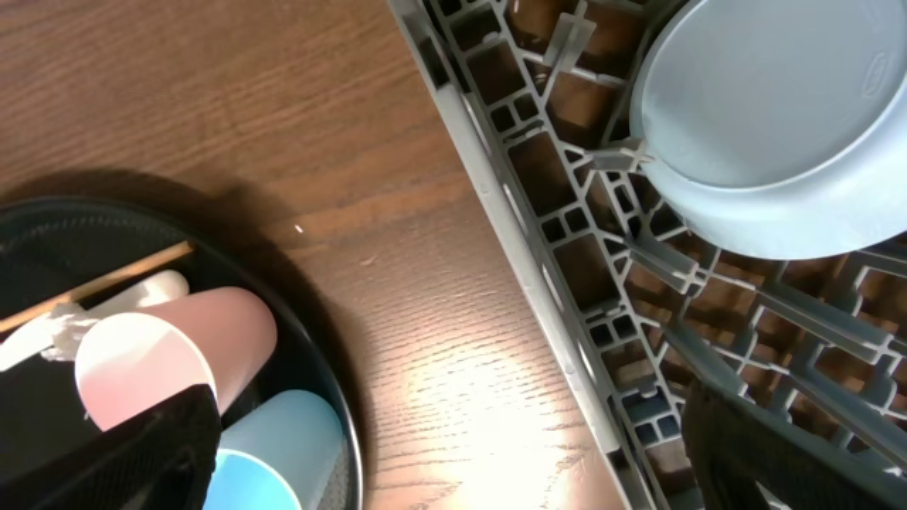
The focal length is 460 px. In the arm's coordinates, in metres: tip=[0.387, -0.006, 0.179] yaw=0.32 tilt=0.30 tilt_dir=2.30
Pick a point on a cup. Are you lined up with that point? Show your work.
Cup: pixel (200, 339)
Spot straight below the gripper: (488, 262)
Gap right in the picture ≈ -0.134 m
Gap up in the picture ≈ -0.027 m
Picture right, in the arm's axes = (cos(yaw), sin(yaw)) = (cos(0.32), sin(0.32)) = (0.949, 0.315)
Picture up, in the arm's axes = (-sin(yaw), cos(yaw)) = (-0.315, 0.949)
Move = gap right * picture right + gap up * picture up = -0.134 * (0.949, 0.315) + (-0.027) * (-0.315, 0.949) = (-0.119, -0.068) m
Goal = tip + move = (0.387, -0.006) + (-0.119, -0.068) = (0.268, -0.074) m
Length of the move = sqrt((-0.119)^2 + (-0.068)^2) = 0.137 m
Lined up (within 0.02 m)? 0.137 >= 0.02, so no
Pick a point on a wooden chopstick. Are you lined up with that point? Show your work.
Wooden chopstick: pixel (177, 250)
Spot straight below the gripper: (488, 262)
Gap right in the picture ≈ -0.195 m
Gap up in the picture ≈ 0.006 m
Picture right, in the arm's axes = (cos(yaw), sin(yaw)) = (cos(0.32), sin(0.32)) = (0.949, 0.315)
Picture up, in the arm's axes = (-sin(yaw), cos(yaw)) = (-0.315, 0.949)
Move = gap right * picture right + gap up * picture up = -0.195 * (0.949, 0.315) + 0.006 * (-0.315, 0.949) = (-0.187, -0.056) m
Goal = tip + move = (0.387, -0.006) + (-0.187, -0.056) = (0.200, -0.062) m
Length of the move = sqrt((-0.187)^2 + (-0.056)^2) = 0.195 m
Lined up (within 0.02 m)? 0.195 >= 0.02, so no
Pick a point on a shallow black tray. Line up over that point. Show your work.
Shallow black tray: pixel (71, 238)
Spot straight below the gripper: (488, 262)
Gap right in the picture ≈ -0.280 m
Gap up in the picture ≈ 0.010 m
Picture right, in the arm's axes = (cos(yaw), sin(yaw)) = (cos(0.32), sin(0.32)) = (0.949, 0.315)
Picture up, in the arm's axes = (-sin(yaw), cos(yaw)) = (-0.315, 0.949)
Move = gap right * picture right + gap up * picture up = -0.280 * (0.949, 0.315) + 0.010 * (-0.315, 0.949) = (-0.269, -0.079) m
Goal = tip + move = (0.387, -0.006) + (-0.269, -0.079) = (0.118, -0.085) m
Length of the move = sqrt((-0.269)^2 + (-0.079)^2) = 0.280 m
Already lined up (within 0.02 m)? 0.280 >= 0.02, so no
